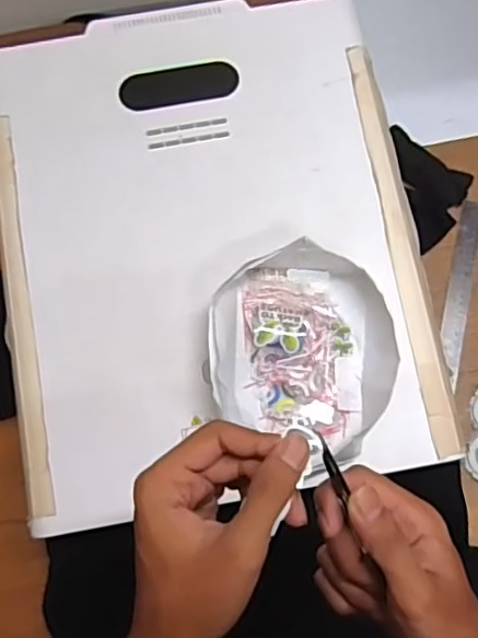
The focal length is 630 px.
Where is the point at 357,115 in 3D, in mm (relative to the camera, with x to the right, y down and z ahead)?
(120, -204, 652)

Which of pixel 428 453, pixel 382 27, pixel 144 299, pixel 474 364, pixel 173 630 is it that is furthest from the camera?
pixel 382 27

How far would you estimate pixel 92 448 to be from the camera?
1.887ft

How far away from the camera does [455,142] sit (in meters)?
0.830

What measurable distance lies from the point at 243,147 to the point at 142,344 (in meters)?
0.224

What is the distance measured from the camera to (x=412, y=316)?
59.5cm

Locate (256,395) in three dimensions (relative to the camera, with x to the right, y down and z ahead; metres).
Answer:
(0.016, 0.070, 0.568)

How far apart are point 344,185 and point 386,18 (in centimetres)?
45.9

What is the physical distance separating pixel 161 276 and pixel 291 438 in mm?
332

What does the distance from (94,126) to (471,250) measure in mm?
472

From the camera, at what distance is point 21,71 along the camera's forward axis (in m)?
0.691

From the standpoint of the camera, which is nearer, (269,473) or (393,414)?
(269,473)

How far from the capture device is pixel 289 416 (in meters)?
0.563

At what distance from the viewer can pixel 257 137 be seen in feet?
2.135

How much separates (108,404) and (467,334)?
450 mm

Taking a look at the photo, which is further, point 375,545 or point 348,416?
point 348,416

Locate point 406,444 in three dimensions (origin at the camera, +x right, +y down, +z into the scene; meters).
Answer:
(0.152, 0.115, 0.559)

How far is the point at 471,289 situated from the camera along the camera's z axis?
782 mm

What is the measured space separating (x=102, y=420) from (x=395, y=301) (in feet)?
0.974

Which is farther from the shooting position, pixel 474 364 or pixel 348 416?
pixel 474 364

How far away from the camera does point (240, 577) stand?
0.298 meters

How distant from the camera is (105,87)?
0.680 meters

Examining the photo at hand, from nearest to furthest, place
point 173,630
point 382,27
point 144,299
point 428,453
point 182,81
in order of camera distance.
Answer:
1. point 173,630
2. point 428,453
3. point 144,299
4. point 182,81
5. point 382,27
